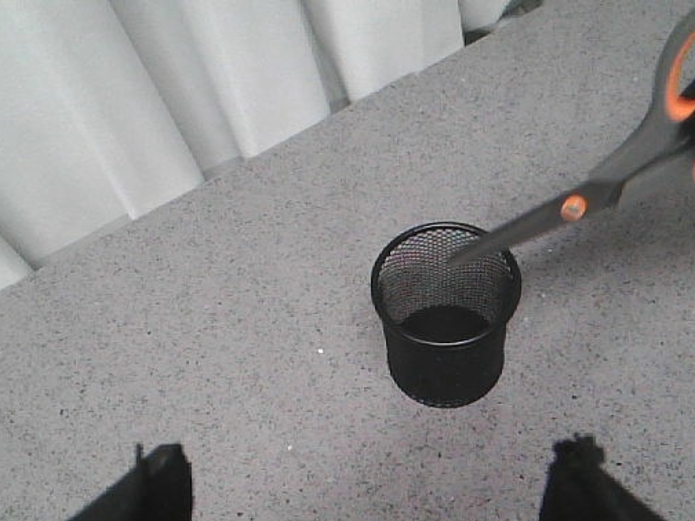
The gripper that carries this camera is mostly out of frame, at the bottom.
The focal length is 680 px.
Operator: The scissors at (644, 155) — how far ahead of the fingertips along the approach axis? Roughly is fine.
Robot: 21 centimetres
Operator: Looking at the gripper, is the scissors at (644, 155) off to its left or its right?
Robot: Right
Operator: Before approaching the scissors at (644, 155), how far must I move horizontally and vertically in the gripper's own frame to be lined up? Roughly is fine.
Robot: Right: 12 centimetres, up: 3 centimetres
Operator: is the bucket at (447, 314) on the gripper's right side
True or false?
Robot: True
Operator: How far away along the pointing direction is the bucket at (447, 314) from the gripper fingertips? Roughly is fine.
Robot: 36 centimetres
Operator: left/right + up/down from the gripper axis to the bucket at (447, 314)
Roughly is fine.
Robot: Right: 6 centimetres, down: 11 centimetres
